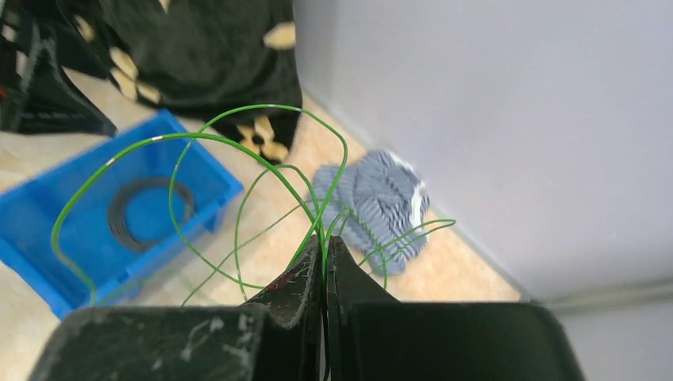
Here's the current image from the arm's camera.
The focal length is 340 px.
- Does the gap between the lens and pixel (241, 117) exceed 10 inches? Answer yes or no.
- Yes
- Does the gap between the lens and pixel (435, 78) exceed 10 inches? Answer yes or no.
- Yes
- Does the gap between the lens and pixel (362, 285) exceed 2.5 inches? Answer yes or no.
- Yes
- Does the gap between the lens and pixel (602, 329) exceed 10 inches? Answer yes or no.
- Yes
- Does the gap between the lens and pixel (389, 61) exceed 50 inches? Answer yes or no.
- No
